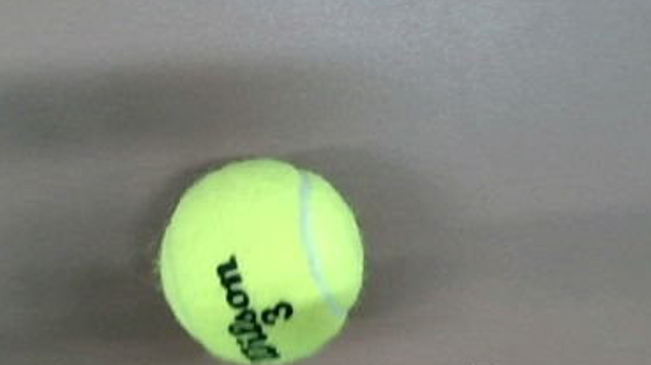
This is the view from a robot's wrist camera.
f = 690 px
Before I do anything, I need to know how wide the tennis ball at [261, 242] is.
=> 2.5 inches
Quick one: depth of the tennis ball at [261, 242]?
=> 8.1 inches
